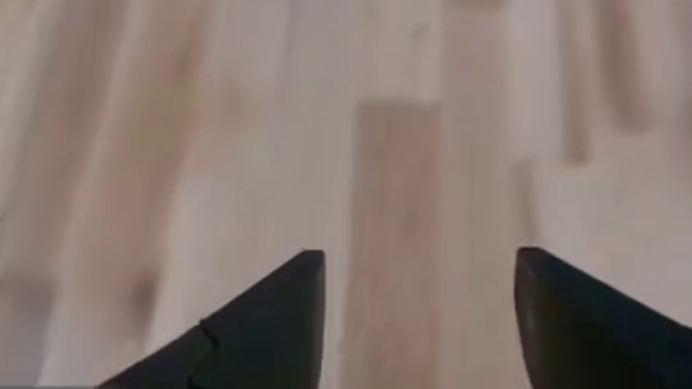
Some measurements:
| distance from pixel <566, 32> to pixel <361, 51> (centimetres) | 13.2 |
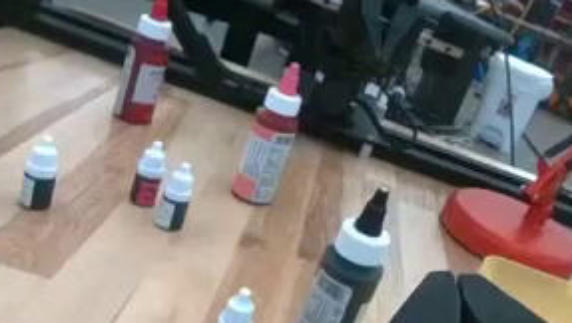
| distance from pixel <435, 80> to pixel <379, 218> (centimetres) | 35.3 |
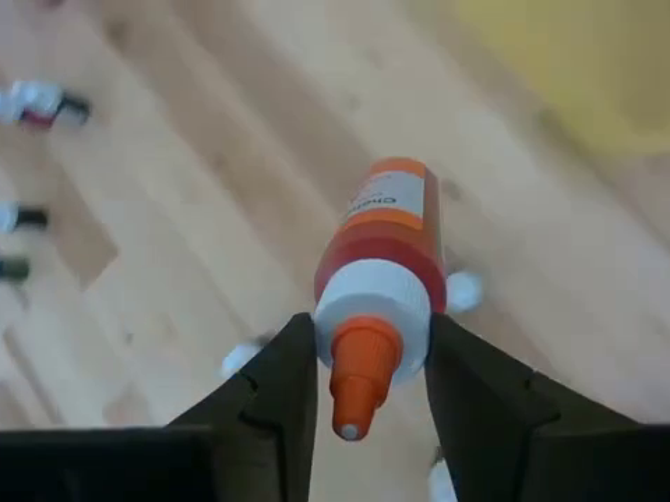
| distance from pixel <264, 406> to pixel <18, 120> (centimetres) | 34.4 |
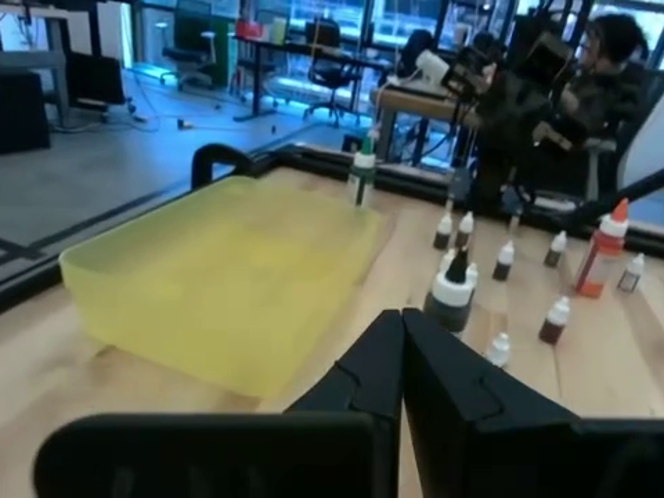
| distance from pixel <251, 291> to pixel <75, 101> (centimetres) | 413.9 |
